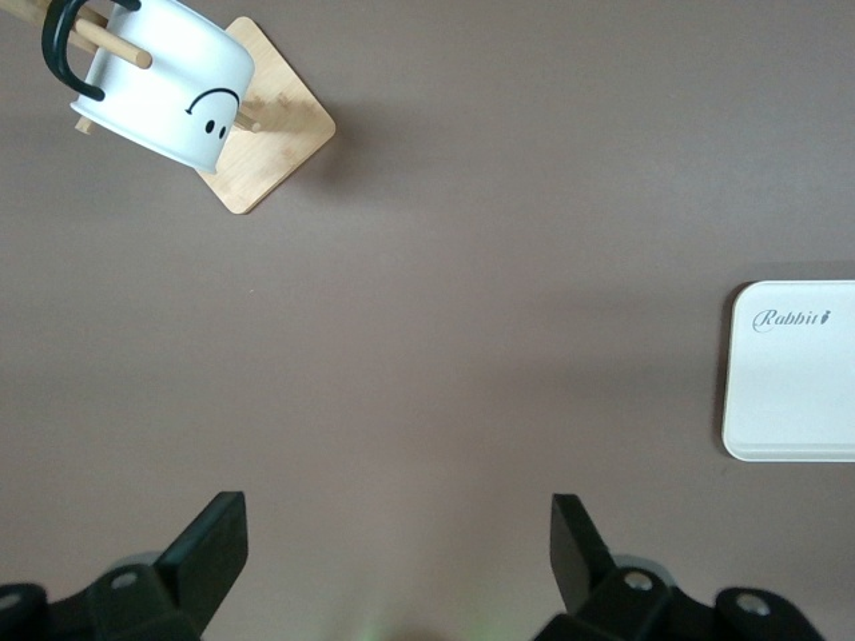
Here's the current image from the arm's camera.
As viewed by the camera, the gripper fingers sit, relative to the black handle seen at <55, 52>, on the right.
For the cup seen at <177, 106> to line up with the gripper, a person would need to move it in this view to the right.
